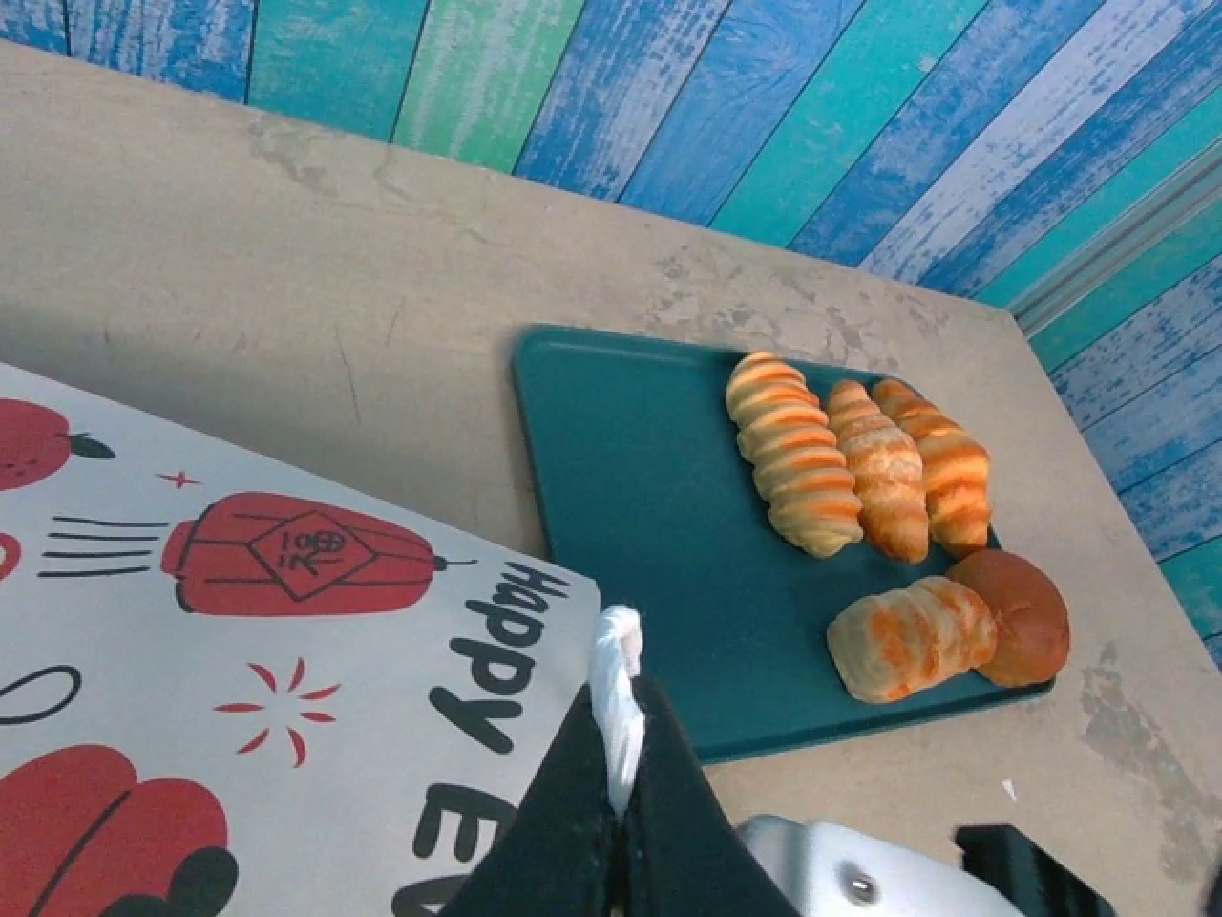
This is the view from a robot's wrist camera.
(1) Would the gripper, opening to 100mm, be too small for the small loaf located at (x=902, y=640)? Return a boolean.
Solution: False
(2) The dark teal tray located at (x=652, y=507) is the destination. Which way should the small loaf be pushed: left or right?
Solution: Left.
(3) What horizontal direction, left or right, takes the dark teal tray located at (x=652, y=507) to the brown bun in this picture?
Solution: Right.
